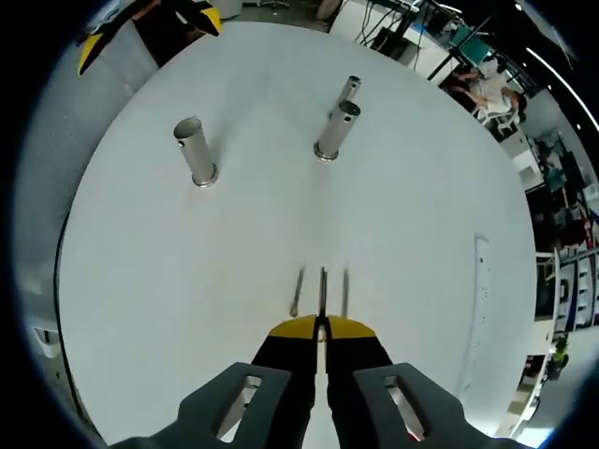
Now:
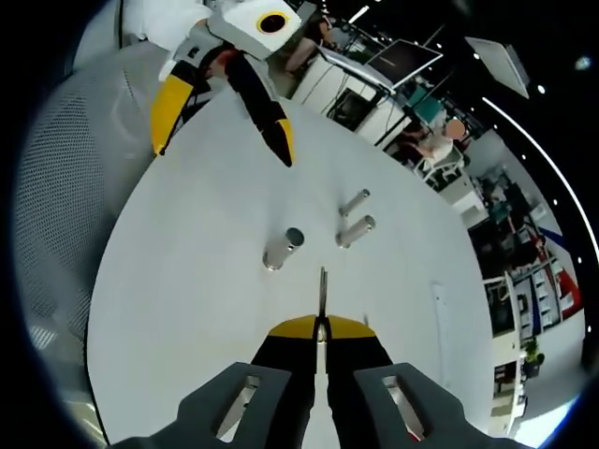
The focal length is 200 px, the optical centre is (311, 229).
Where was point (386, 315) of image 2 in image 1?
[389, 271]
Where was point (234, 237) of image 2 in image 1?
[172, 154]
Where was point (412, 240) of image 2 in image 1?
[450, 170]
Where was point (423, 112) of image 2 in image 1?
[469, 53]
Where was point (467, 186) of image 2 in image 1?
[523, 144]
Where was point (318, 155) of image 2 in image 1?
[312, 64]
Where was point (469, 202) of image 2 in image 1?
[525, 162]
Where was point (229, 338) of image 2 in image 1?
[144, 268]
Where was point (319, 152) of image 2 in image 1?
[315, 61]
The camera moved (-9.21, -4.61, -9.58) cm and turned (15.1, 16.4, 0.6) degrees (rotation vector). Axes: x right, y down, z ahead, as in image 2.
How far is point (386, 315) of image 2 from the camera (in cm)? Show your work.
In image 1: (389, 271)
Lens distortion: too large to triangulate
Depth by eye ≈ 27.5 cm
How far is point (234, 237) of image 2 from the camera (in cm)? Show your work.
In image 1: (172, 154)
Lens distortion: too large to triangulate
Depth by eye ≈ 21.9 cm
